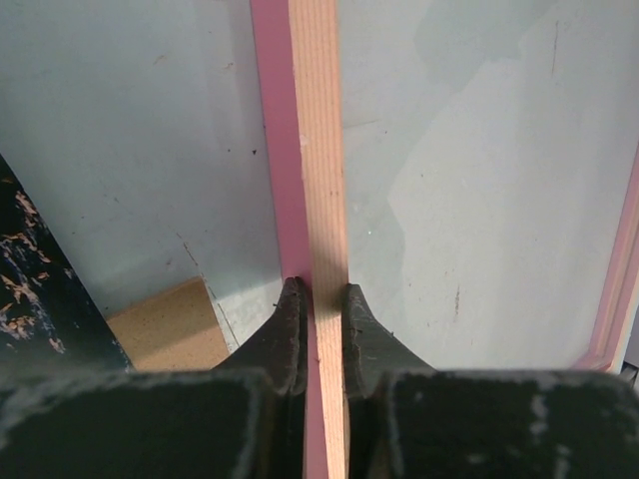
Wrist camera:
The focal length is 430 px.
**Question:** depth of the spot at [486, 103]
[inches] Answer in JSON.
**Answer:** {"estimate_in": 7.5}

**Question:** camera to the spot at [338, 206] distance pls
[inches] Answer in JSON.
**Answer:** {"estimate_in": 5.1}

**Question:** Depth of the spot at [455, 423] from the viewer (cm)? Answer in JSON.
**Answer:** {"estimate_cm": 3.1}

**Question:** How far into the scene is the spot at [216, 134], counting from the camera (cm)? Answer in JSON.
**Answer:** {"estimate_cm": 12.5}

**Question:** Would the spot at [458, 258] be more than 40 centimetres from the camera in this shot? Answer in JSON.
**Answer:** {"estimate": false}

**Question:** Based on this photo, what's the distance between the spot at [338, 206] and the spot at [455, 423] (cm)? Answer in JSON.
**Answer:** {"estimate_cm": 10.1}

